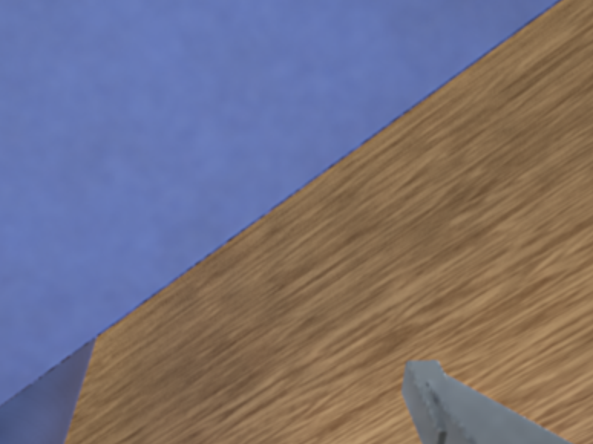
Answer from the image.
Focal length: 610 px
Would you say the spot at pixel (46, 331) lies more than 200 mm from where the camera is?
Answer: Yes.
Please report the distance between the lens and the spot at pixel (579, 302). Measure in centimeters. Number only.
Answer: 41.8
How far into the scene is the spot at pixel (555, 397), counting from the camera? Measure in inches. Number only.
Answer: 14.7
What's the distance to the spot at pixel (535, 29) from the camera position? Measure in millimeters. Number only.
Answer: 783
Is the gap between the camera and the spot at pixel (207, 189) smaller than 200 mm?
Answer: No.
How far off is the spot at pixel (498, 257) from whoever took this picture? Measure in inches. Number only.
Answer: 19.6
